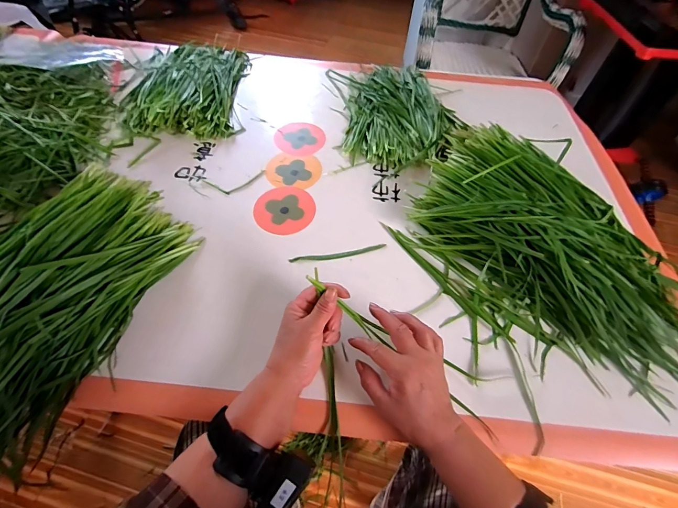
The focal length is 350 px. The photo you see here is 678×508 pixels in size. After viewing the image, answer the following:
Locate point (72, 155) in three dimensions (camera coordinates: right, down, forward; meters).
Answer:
(-0.432, -0.160, 0.561)

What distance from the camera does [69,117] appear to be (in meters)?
0.597

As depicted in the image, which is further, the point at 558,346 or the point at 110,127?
the point at 110,127

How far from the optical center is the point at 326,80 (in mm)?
781

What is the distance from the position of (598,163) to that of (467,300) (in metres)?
0.436

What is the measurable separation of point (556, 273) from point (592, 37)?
199.0cm

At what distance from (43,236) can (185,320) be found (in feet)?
0.626

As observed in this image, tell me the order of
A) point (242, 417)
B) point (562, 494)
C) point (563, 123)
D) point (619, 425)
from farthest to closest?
point (562, 494) → point (563, 123) → point (619, 425) → point (242, 417)

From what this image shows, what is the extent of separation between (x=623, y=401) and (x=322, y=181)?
1.632 ft

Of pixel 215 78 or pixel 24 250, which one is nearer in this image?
pixel 24 250

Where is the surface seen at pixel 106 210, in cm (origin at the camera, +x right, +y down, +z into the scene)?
(-30.0, -5.6, 44.7)

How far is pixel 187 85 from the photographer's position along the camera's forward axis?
0.652 meters

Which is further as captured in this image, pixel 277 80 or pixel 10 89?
pixel 277 80

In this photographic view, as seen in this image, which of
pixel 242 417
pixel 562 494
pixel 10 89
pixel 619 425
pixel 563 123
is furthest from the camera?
pixel 562 494

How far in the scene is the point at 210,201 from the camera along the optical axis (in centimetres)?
54.3

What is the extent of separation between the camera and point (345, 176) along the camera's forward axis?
0.596m

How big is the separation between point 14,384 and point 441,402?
0.437 metres

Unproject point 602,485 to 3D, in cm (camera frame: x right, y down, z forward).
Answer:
(74.7, 65.8, 98.2)

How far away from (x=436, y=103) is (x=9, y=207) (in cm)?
74.7

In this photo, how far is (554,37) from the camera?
5.766 feet

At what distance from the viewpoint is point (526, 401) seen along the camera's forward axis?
15.67 inches

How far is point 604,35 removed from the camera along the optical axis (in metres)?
1.689

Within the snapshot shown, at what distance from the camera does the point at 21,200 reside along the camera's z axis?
0.510m
